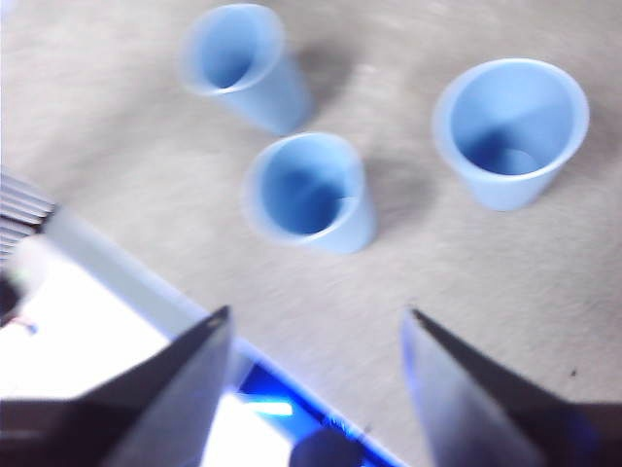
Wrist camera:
finger-to-cup at pixel (307, 192) gap: 26.0 cm
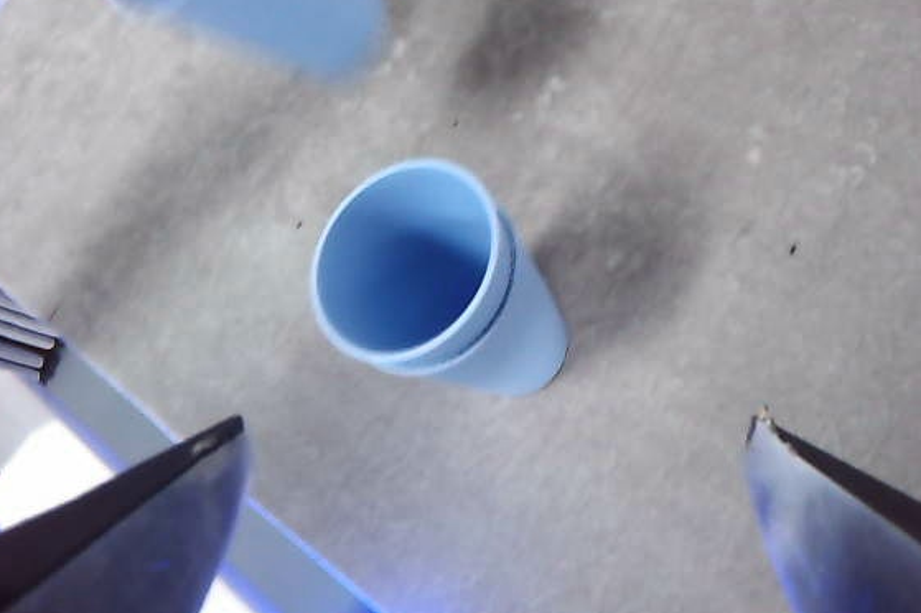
finger-to-cup at pixel (429, 287) gap: 24.0 cm
